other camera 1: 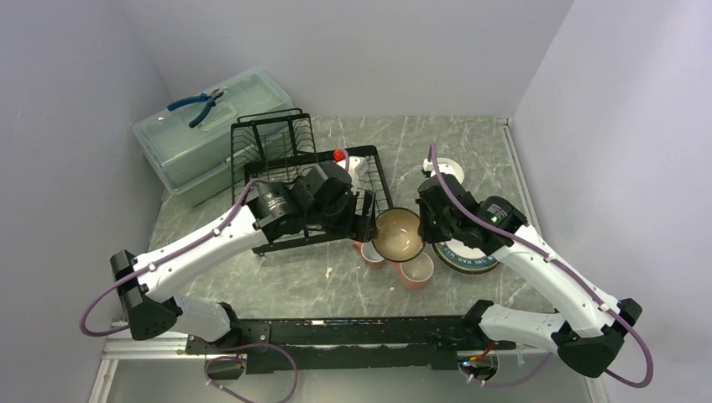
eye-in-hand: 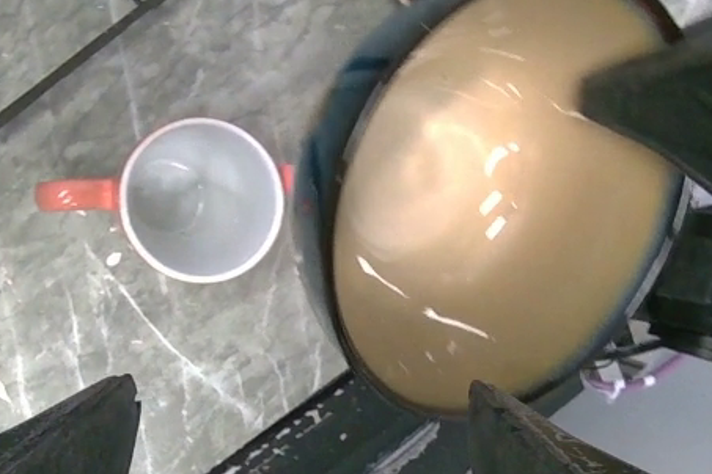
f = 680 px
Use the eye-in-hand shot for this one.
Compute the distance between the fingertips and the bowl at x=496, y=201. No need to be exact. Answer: ~113 millimetres
